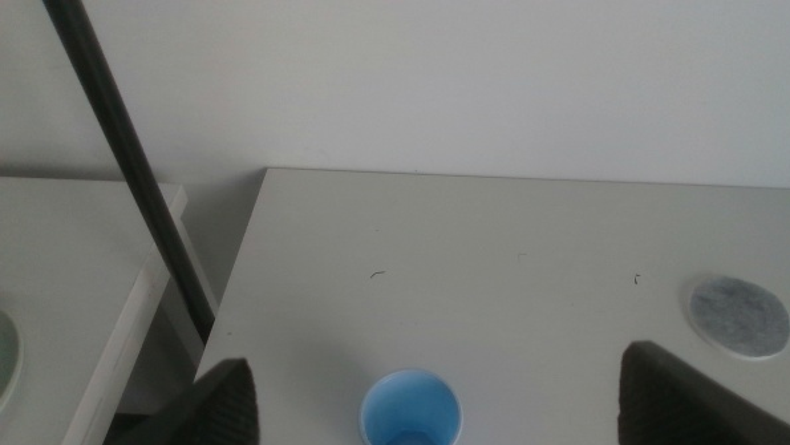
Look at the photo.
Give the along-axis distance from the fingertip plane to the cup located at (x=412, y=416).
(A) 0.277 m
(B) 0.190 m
(A) 0.277 m

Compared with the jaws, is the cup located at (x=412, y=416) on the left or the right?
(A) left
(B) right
(A) left

